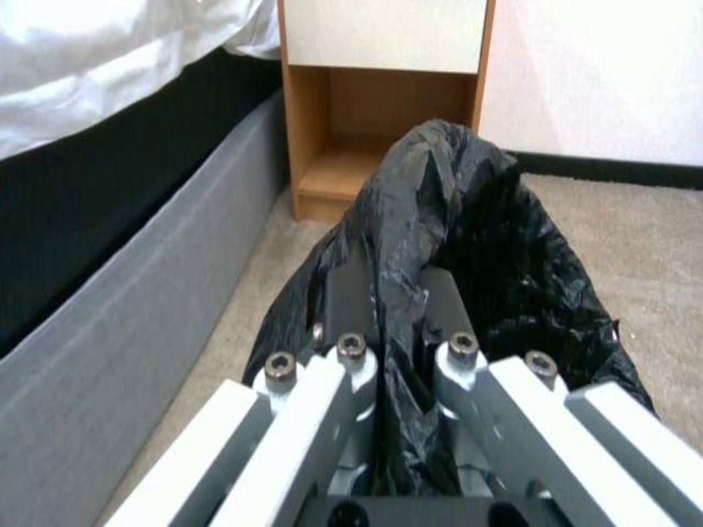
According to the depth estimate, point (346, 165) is 931 mm from the camera.
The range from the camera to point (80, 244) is 398 mm.
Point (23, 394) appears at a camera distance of 330 mm.
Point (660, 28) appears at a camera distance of 831 mm.
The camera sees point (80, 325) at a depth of 382 mm.
